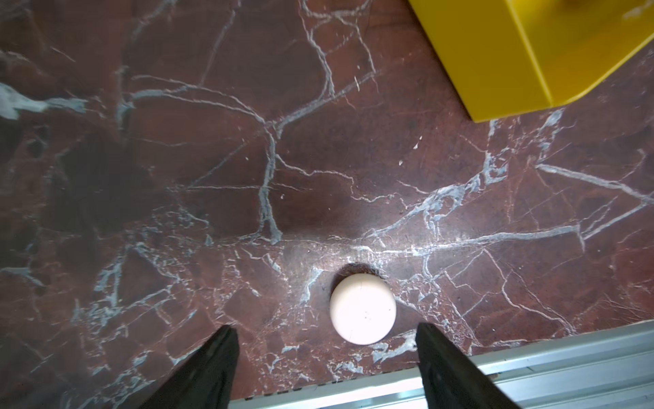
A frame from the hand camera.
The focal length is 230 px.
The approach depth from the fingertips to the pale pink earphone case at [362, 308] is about 5.1 cm.
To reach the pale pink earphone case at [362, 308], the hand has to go right.
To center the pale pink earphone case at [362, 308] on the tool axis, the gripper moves 2.6 cm to the right and 4.8 cm down.
